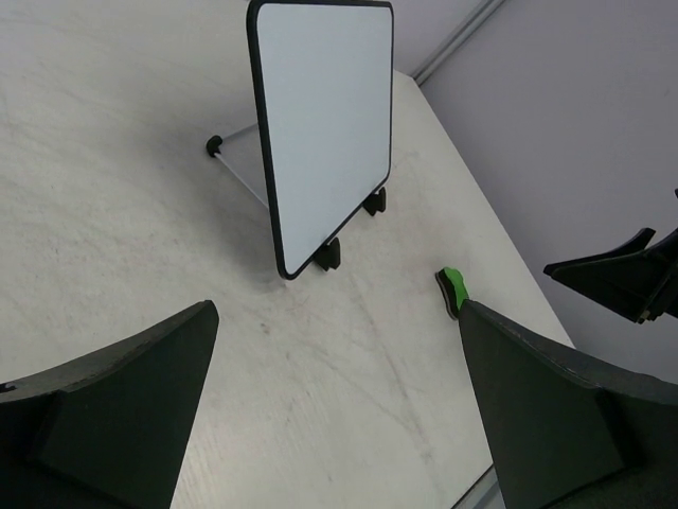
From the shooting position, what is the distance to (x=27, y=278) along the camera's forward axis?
0.826 ft

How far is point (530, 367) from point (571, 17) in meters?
0.931

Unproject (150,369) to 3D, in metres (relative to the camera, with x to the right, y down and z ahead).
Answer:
(-0.046, 0.026, 0.099)

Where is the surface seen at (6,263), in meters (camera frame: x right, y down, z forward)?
(-0.203, 0.001, 0.249)

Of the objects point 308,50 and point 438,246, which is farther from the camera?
point 438,246

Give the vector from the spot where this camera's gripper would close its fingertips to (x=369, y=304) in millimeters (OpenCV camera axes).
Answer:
(31, 30, 298)

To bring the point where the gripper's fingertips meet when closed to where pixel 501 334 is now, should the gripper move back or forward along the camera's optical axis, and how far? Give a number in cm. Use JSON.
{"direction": "back", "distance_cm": 3.8}

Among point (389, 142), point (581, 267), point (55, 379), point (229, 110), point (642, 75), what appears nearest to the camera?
point (55, 379)

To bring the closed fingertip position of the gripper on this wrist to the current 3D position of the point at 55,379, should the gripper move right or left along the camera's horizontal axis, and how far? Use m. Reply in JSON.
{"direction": "left", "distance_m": 0.053}

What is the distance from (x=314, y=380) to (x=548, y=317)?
0.573 m

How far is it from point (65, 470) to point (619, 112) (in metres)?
0.920

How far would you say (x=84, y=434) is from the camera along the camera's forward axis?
7.4 cm

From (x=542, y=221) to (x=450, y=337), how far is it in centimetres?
45.8

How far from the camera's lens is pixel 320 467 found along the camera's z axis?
31.6 centimetres

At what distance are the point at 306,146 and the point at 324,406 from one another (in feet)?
0.711

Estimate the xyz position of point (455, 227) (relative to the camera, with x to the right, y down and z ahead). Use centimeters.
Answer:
(18.8, -5.6, 69.0)

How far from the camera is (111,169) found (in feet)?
1.078

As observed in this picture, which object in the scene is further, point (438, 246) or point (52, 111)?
point (438, 246)

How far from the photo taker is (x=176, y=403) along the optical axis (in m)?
0.114

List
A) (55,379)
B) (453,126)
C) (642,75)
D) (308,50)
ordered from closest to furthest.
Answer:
(55,379), (308,50), (642,75), (453,126)

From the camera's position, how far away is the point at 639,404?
6.0 cm

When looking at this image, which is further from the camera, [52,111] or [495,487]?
[495,487]

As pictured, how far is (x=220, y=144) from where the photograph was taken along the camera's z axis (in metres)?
0.418

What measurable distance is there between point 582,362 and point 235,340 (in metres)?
0.274

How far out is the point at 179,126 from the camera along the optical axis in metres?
0.399

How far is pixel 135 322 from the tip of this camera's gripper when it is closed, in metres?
0.192

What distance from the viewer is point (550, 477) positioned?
0.086m
